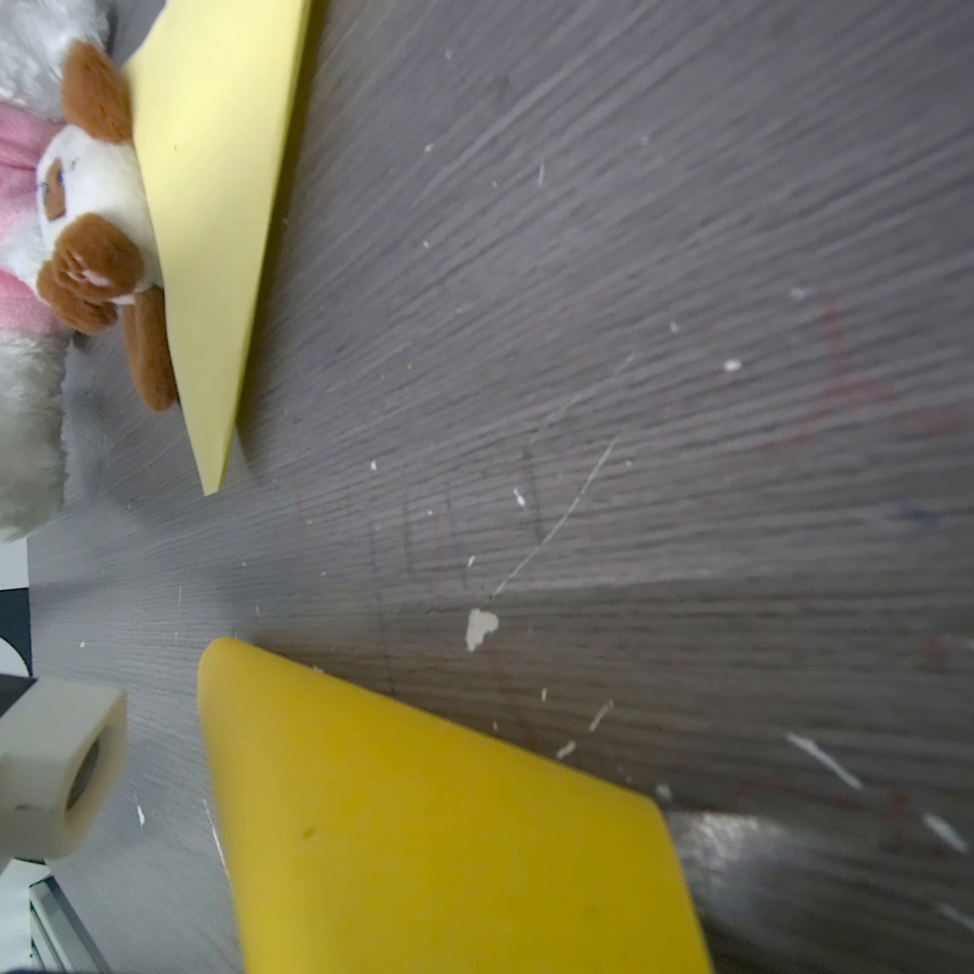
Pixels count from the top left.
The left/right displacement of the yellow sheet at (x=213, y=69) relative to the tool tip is 10.4 centimeters left.
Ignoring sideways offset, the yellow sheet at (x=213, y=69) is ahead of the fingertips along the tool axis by 13.4 centimeters.
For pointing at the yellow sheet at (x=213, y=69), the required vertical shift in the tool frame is up.
